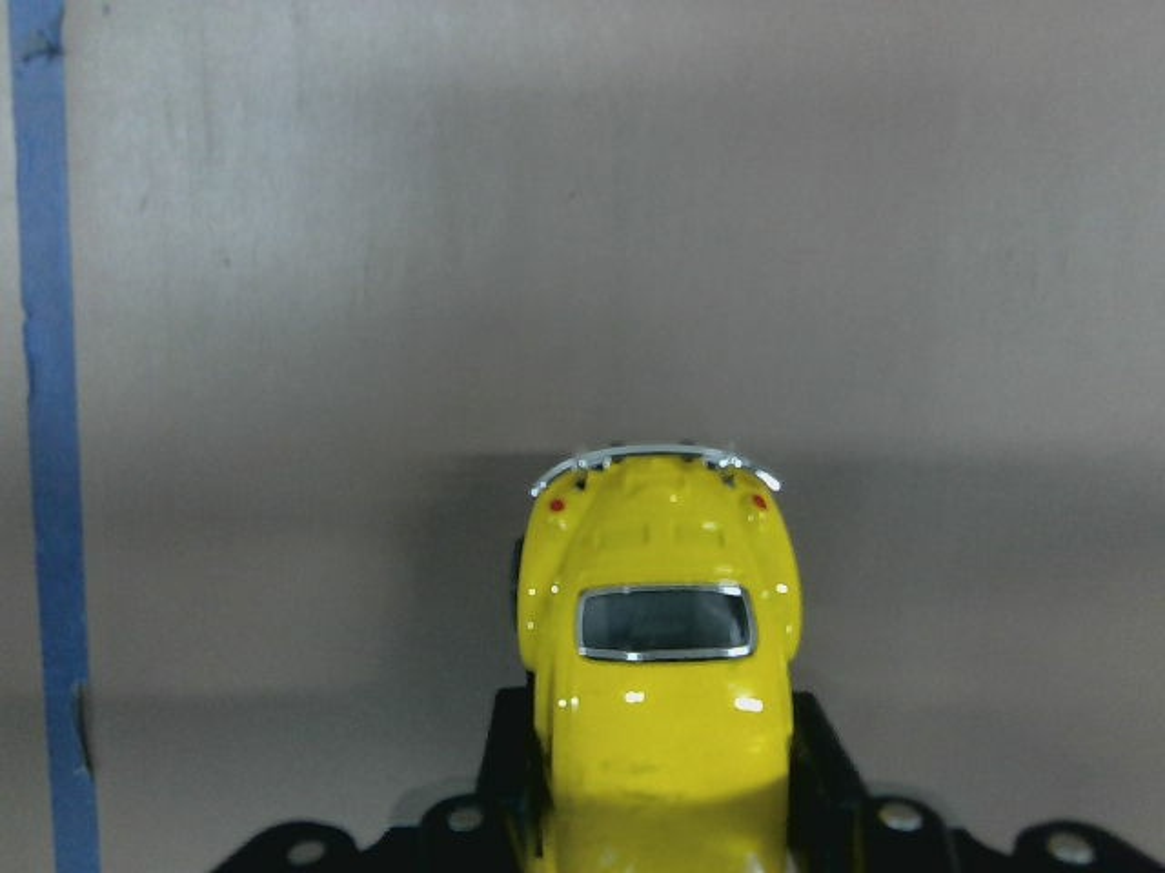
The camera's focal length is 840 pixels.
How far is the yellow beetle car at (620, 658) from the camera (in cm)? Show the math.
Real size ≈ 4.3 cm
Opposite edges: (523, 658), (790, 658)
Size in pixels = 790 - 523 = 267 px
Distance = focal length × real size / size in pixels = 840 × 4.3 / 267 = 13.5 cm
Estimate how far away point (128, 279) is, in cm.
17.0
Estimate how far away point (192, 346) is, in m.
0.171
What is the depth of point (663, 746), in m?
0.120
